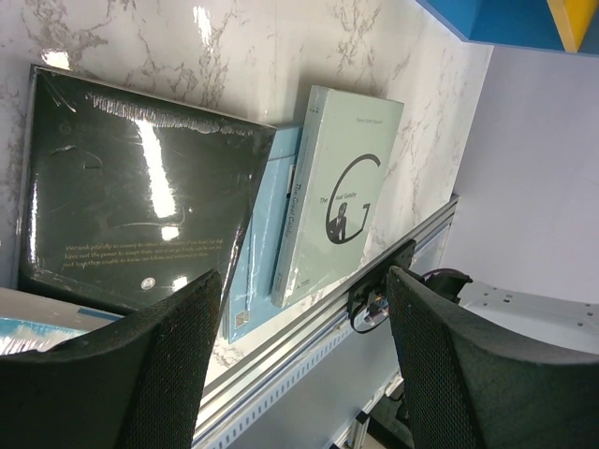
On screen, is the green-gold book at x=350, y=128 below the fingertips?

no

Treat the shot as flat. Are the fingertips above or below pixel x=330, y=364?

above

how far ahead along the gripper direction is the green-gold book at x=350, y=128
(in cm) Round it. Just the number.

21

